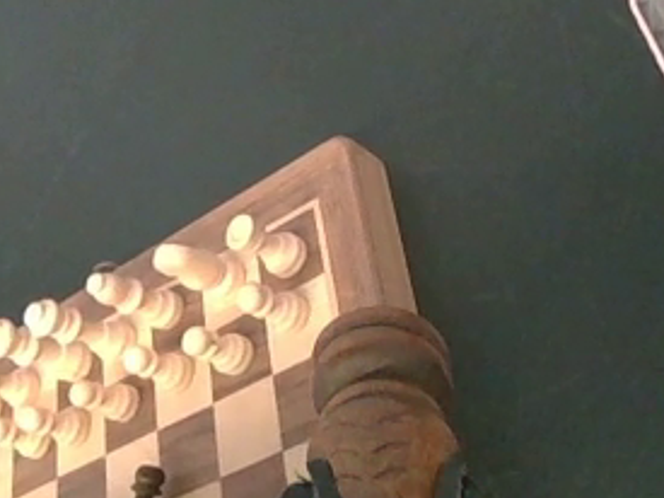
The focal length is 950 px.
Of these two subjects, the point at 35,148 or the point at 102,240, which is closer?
the point at 102,240

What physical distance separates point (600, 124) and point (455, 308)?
0.084 m

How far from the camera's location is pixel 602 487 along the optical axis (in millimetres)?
291

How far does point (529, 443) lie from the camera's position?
31.1 centimetres

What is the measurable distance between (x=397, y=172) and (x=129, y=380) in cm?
14.3

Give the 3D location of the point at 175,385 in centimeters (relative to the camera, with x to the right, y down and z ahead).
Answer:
(-6.2, 5.3, 37.8)

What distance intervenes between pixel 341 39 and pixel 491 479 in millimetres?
213

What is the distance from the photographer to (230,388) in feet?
1.200

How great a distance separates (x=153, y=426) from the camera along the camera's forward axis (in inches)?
15.19

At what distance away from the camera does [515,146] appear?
0.353m

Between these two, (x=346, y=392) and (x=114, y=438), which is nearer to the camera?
(x=346, y=392)

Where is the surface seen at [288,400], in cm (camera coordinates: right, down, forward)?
(-1.6, 5.4, 34.7)

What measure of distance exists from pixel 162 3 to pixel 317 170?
0.210 m

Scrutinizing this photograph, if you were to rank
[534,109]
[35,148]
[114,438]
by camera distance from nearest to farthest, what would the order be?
[534,109] → [114,438] → [35,148]

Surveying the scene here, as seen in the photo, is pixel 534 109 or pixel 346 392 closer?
pixel 346 392

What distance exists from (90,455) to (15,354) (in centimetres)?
5.3

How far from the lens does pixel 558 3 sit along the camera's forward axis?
36.2 centimetres

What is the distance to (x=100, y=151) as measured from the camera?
520mm

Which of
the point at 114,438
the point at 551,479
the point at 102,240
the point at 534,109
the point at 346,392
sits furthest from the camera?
the point at 102,240

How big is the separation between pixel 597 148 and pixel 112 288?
192 millimetres

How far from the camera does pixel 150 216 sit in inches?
18.59

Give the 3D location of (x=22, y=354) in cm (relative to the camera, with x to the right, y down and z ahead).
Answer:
(-12.9, 4.4, 40.1)

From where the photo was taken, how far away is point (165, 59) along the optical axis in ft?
1.679
